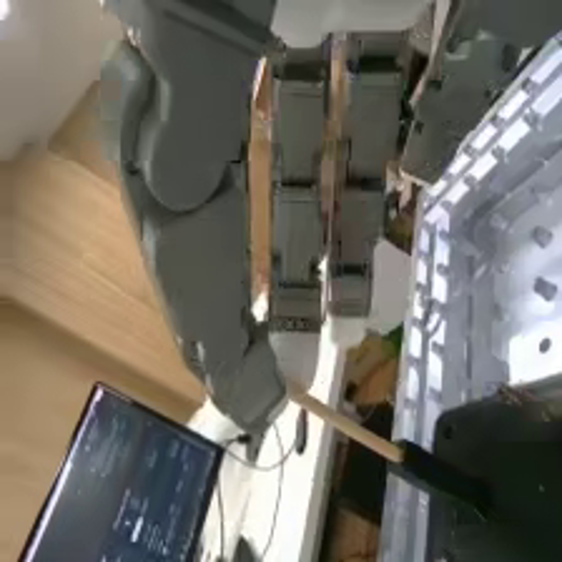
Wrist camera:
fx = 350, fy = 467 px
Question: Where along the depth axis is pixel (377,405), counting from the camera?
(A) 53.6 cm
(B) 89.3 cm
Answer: (B) 89.3 cm

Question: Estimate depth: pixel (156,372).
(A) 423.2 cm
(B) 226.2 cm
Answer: (B) 226.2 cm

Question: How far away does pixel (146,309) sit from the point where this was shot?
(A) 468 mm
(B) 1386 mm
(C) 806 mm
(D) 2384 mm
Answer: (D) 2384 mm

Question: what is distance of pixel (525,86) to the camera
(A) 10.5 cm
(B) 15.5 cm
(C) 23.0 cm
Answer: (C) 23.0 cm

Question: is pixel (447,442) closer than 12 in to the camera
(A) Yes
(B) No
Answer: (A) Yes

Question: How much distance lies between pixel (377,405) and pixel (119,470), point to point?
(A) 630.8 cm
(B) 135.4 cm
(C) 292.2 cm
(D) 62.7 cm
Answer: (D) 62.7 cm

